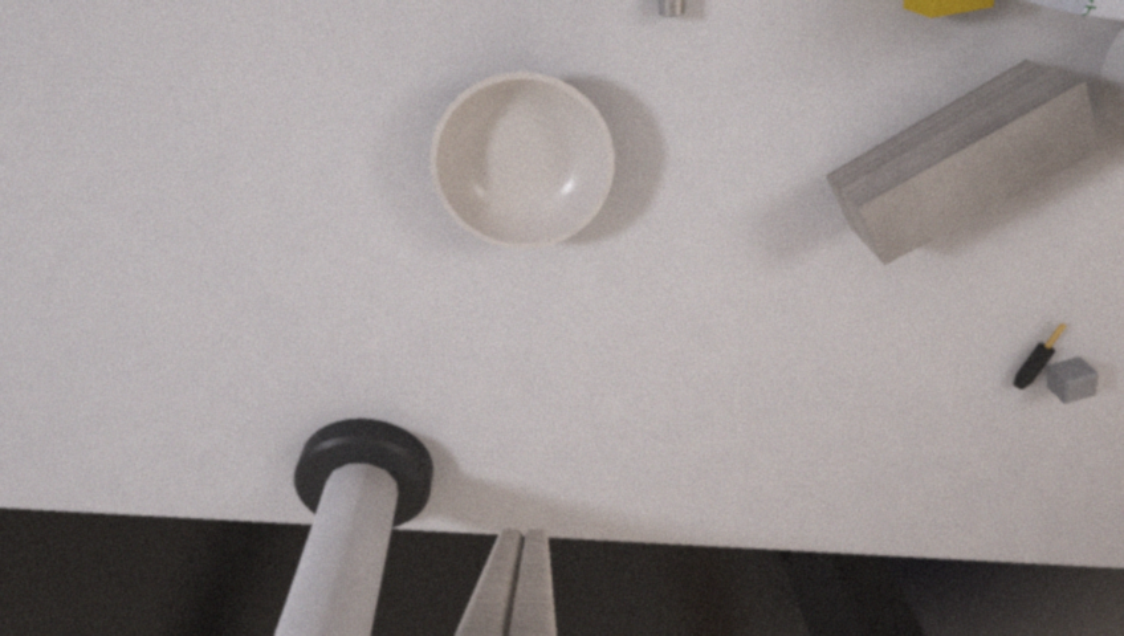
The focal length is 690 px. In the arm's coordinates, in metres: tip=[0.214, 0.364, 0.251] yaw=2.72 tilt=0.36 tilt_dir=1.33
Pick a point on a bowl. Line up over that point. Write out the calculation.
Bowl: pixel (522, 160)
Spot straight below the gripper: (520, 147)
Offset right in the image ≈ 0.001 m
Offset up in the image ≈ -0.007 m
Image right, in the arm's axes = (cos(yaw), sin(yaw)) = (cos(2.72), sin(2.72)) = (-0.912, 0.409)
Image up, in the arm's axes = (-sin(yaw), cos(yaw)) = (-0.409, -0.912)
Move = offset right × image right + offset up × image up = 0.001 × (-0.912, 0.409) + (-0.007) × (-0.409, -0.912) = (0.002, 0.007) m
Goal = tip + move = (0.214, 0.364) + (0.002, 0.007) = (0.216, 0.371) m
Distance to move = √(0.002² + 0.007²) = 0.007 m
Lined up before the move (within 0.02 m)? 0.007 < 0.02, so yes
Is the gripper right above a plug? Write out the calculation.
Plug: pixel (1037, 361)
Spot straight below the gripper: (520, 147)
Offset right in the image ≈ 0.327 m
Offset up in the image ≈ -0.149 m
Image right, in the arm's axes = (cos(yaw), sin(yaw)) = (cos(2.72), sin(2.72)) = (-0.912, 0.409)
Image up, in the arm's axes = (-sin(yaw), cos(yaw)) = (-0.409, -0.912)
Move = offset right × image right + offset up × image up = 0.327 × (-0.912, 0.409) + (-0.149) × (-0.409, -0.912) = (-0.237, 0.270) m
Goal = tip + move = (0.214, 0.364) + (-0.237, 0.270) = (-0.023, 0.634) m
Distance to move = √((-0.237)² + 0.270²) = 0.359 m
Lined up (within 0.02 m)? 0.359 ≥ 0.02, so no
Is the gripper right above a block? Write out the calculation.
Block: pixel (966, 158)
Spot straight below the gripper: (520, 147)
Offset right in the image ≈ 0.213 m
Offset up in the image ≈ 0.002 m
Image right, in the arm's axes = (cos(yaw), sin(yaw)) = (cos(2.72), sin(2.72)) = (-0.912, 0.409)
Image up, in the arm's axes = (-sin(yaw), cos(yaw)) = (-0.409, -0.912)
Move = offset right × image right + offset up × image up = 0.213 × (-0.912, 0.409) + 0.002 × (-0.409, -0.912) = (-0.195, 0.085) m
Goal = tip + move = (0.214, 0.364) + (-0.195, 0.085) = (0.019, 0.449) m
Distance to move = √((-0.195)² + 0.085²) = 0.213 m
Lined up (within 0.02 m)? 0.213 ≥ 0.02, so no
